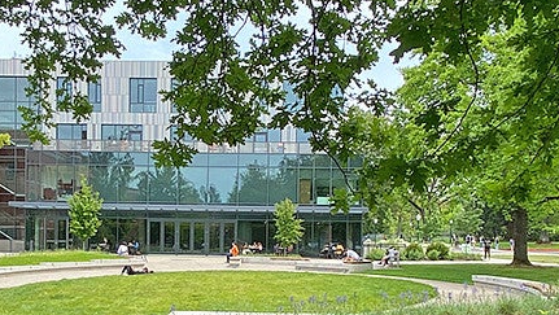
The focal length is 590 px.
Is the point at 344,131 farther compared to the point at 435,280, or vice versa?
the point at 435,280

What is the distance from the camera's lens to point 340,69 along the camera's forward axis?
5.44m

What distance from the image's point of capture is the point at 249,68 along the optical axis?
6.11 metres

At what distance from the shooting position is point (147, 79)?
5056 centimetres

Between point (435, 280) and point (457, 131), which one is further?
point (435, 280)

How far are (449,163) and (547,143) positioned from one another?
3.45 feet

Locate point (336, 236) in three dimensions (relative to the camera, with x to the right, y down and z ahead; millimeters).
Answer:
(4283, 6061, 44920)

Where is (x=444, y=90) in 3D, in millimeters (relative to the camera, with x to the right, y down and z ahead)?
(6098, -2461, 23057)

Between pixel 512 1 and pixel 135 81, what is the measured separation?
4783 centimetres

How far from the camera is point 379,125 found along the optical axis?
17.9 feet

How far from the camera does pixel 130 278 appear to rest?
19.6m

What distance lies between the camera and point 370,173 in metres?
4.33

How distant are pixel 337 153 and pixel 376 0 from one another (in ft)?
4.74

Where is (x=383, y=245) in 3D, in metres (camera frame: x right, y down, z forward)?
(7.56, 6.55, 43.76)

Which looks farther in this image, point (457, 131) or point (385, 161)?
point (457, 131)

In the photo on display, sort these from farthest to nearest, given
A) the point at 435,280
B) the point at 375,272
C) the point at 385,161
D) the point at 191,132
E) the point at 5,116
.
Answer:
the point at 5,116
the point at 375,272
the point at 435,280
the point at 191,132
the point at 385,161

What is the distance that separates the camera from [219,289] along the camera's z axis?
16492 millimetres

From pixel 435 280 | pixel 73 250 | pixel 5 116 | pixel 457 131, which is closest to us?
pixel 457 131

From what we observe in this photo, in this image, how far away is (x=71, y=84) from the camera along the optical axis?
7.50m

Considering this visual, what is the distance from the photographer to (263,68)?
6183 mm

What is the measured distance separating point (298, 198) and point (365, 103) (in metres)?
39.6

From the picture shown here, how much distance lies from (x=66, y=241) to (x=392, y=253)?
26.5 m

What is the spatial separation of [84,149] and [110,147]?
203cm
